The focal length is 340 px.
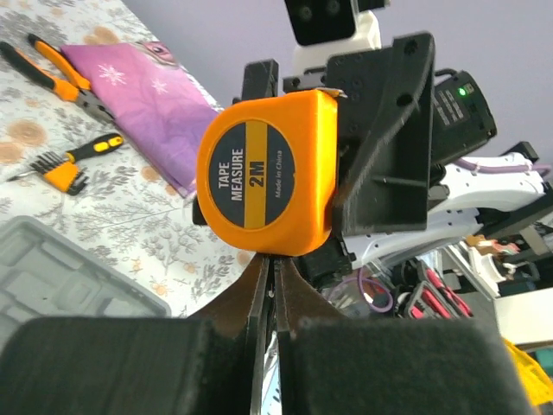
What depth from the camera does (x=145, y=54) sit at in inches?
23.92

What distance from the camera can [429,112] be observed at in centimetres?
16.9

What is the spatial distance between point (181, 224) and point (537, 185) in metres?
0.476

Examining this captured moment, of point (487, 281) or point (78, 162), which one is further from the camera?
point (487, 281)

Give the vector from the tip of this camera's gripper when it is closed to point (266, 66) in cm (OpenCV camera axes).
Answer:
(-0.4, -10.9, 6.0)

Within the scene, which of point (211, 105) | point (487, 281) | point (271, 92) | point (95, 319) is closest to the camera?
point (95, 319)

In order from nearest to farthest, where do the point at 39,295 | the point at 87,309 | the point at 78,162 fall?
1. the point at 39,295
2. the point at 87,309
3. the point at 78,162

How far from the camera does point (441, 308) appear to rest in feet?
2.594

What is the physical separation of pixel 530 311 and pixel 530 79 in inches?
106.27

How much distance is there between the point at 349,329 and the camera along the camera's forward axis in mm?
33

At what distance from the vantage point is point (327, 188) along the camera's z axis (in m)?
0.122

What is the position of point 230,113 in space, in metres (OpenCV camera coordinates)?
(-0.019, -0.038, 0.132)

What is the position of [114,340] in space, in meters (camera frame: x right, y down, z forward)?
(-0.016, 0.012, 0.032)

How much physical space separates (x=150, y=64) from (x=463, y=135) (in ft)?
1.831

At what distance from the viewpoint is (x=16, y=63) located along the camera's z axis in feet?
1.458

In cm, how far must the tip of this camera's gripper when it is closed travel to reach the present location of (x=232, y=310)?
7.0

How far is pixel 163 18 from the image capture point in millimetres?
708

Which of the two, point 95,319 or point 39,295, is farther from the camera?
point 39,295

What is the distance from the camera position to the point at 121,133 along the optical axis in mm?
518

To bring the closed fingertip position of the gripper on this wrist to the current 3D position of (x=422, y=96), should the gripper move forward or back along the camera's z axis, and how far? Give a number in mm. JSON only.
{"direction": "forward", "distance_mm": 22}

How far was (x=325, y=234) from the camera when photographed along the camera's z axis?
0.126m

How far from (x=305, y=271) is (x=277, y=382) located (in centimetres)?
46.9

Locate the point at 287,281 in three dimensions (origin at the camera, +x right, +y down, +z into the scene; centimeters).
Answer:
(0.3, 2.1, 10.2)

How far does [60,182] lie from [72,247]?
0.094m

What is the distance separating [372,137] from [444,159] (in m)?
0.137

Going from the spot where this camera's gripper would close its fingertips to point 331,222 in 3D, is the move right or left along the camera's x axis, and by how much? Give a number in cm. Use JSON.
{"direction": "right", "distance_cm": 2.3}
